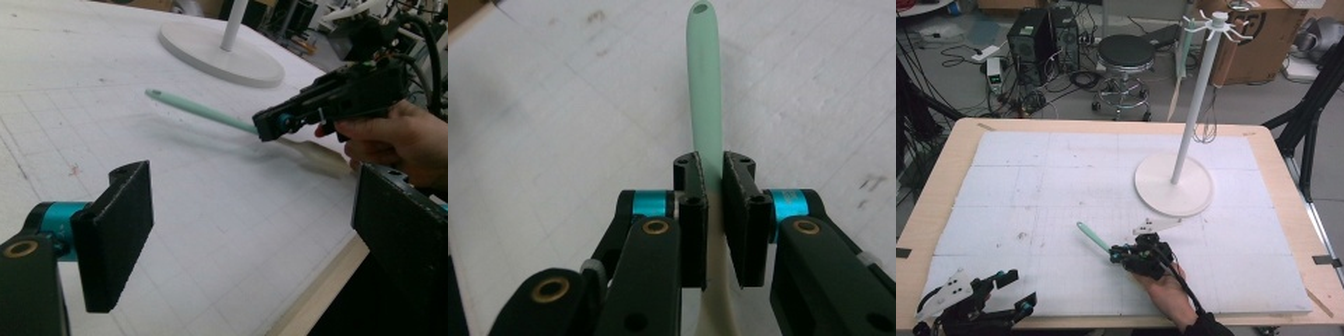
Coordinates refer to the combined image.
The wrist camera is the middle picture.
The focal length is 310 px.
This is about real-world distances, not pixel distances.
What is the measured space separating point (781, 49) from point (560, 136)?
13.7cm

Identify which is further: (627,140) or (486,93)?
(486,93)

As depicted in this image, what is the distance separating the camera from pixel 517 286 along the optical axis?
0.143 m

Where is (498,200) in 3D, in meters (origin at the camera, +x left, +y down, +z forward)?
(0.101, 0.019, 0.179)

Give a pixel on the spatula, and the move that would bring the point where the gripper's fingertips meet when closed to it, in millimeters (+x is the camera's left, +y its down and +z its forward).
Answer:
[704, 77], offset (-1, -41, 6)

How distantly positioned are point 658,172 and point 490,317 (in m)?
0.100

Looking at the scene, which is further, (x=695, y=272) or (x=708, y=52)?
(x=708, y=52)

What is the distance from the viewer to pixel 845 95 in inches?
5.17

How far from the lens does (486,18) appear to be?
1.139 ft

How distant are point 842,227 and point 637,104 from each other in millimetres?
123

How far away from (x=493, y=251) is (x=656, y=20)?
0.591 feet

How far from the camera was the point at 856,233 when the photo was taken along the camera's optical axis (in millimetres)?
102

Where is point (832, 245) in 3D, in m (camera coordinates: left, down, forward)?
(-0.032, 0.016, 0.060)

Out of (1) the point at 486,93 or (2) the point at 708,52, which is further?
(1) the point at 486,93

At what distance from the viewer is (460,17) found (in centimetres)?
145.2

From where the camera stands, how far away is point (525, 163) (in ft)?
0.616

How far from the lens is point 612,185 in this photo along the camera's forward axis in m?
0.153

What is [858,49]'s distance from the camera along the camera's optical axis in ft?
0.464
